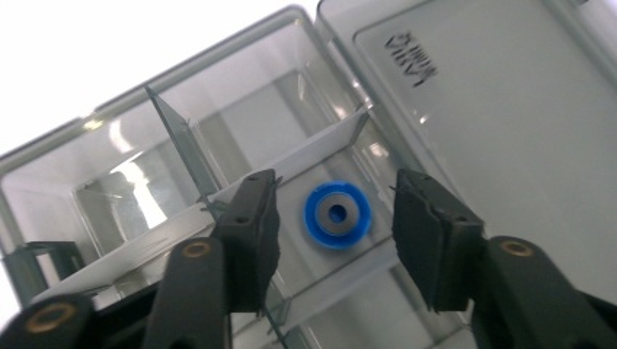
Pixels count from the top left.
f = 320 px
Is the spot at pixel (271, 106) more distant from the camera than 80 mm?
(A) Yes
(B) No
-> (A) Yes
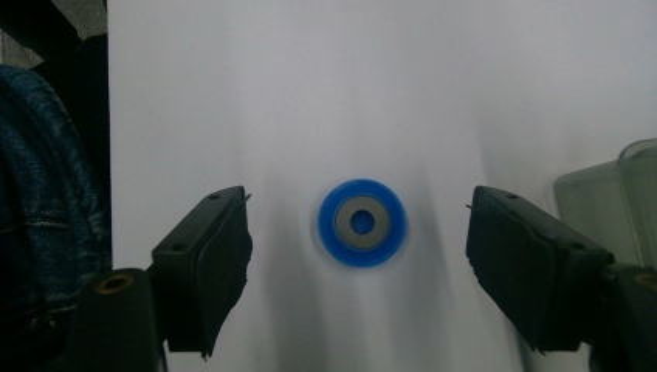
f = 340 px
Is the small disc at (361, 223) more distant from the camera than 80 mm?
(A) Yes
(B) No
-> (A) Yes
